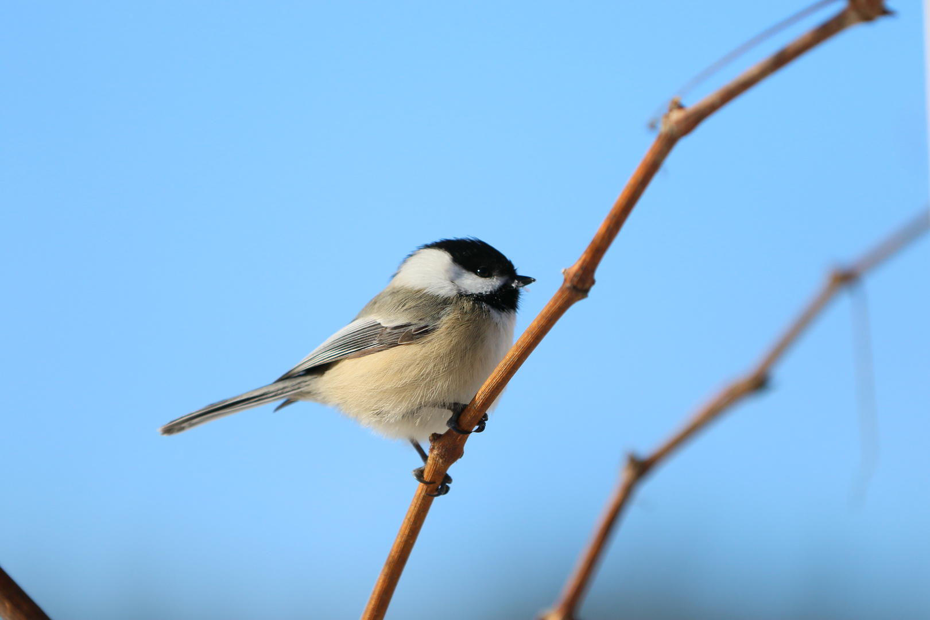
In this picture, how far from the camera is the bird @ (407,349)? Give it in cm. 30 cm
How far do you reckon the bird @ (407,349) is from point (430,353)? Give it in cm. 1 cm
Let me know the depth of point (418,404). Give it in cm. 29 cm
What distance separates point (430,353) from the camera? Give it in cm. 29 cm
Quick sanity check: point (362,402) more than 70 cm out from the camera? Reply YES or NO. NO
distance camera point (412,355)
Give it in cm. 30 cm
